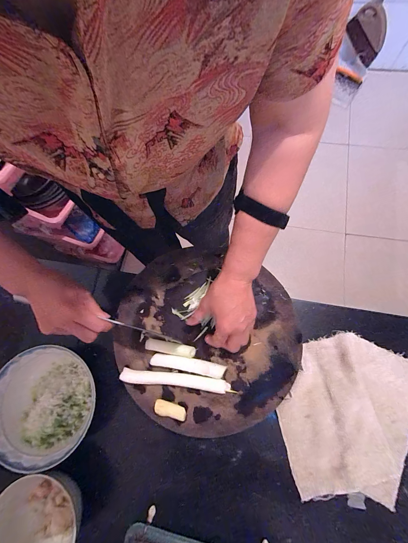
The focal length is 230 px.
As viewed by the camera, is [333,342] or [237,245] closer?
[237,245]

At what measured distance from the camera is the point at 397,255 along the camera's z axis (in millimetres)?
1246

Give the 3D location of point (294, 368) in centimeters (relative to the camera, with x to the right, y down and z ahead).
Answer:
(16.8, 18.0, 43.3)

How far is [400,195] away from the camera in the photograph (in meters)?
1.35

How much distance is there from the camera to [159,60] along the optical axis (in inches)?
6.71

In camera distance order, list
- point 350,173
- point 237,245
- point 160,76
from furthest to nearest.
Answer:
point 350,173 > point 237,245 > point 160,76

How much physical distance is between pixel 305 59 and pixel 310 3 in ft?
0.11

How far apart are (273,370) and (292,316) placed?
4.20 inches

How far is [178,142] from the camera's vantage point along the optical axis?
0.756ft

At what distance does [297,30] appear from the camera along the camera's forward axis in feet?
0.59

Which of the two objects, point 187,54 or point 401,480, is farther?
point 401,480

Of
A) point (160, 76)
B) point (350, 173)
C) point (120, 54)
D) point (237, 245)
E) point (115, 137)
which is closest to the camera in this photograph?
point (120, 54)

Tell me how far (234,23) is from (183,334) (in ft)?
1.40

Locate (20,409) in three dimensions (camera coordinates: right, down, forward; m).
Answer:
(-0.354, 0.265, 0.451)

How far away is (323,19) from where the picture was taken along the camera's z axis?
179mm

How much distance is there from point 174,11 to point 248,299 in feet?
1.08

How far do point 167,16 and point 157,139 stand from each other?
0.270 ft

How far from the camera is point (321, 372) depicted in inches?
17.91

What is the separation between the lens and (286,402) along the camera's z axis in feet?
1.42

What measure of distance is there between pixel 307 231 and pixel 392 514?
125.4 centimetres

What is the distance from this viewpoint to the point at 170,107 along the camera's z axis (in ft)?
0.66

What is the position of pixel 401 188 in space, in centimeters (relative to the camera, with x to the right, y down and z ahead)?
(116.0, -49.0, 137.5)
